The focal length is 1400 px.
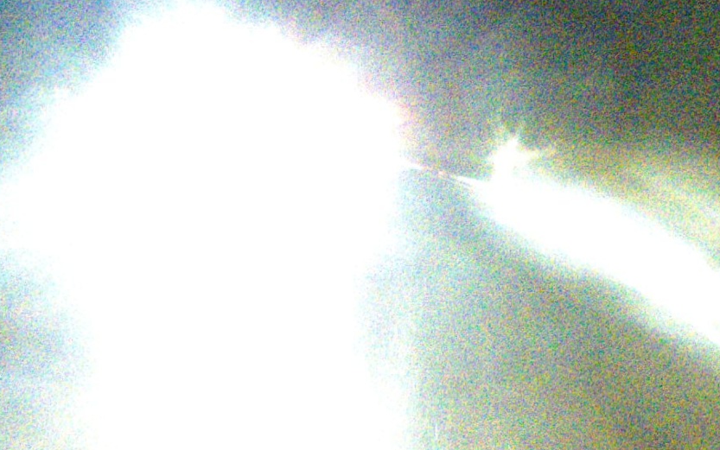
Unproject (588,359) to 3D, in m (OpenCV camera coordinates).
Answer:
(1.56, 0.88, 9.52)

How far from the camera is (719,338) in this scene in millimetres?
10472

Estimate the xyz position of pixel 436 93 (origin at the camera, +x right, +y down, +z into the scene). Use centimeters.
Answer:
(356, -588, 6558)

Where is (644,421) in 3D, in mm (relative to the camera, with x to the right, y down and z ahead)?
(1598, 1054, 7805)

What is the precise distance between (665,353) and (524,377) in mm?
1470

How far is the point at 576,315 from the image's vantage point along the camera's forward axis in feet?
38.4

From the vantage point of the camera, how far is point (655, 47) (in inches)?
1292

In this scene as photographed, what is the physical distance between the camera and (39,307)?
487 inches

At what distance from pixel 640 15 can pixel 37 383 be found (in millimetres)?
26624

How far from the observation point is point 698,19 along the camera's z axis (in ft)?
101

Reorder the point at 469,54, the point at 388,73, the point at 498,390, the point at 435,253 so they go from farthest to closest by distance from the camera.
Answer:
the point at 388,73
the point at 469,54
the point at 435,253
the point at 498,390

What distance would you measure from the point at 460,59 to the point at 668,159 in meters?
35.7

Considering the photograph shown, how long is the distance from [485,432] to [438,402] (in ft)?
2.98

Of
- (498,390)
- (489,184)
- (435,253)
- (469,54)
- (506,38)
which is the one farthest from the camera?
(469,54)

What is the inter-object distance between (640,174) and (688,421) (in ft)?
64.9

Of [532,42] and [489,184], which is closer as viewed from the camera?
[489,184]

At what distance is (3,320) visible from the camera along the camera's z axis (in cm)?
1176

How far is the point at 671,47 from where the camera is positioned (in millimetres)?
31521

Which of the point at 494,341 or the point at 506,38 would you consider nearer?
the point at 494,341

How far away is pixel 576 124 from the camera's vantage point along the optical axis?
38368 mm

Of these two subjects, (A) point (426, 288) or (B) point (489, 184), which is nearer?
(A) point (426, 288)

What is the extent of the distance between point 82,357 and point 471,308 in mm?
3665

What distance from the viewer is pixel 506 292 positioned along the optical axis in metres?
13.3
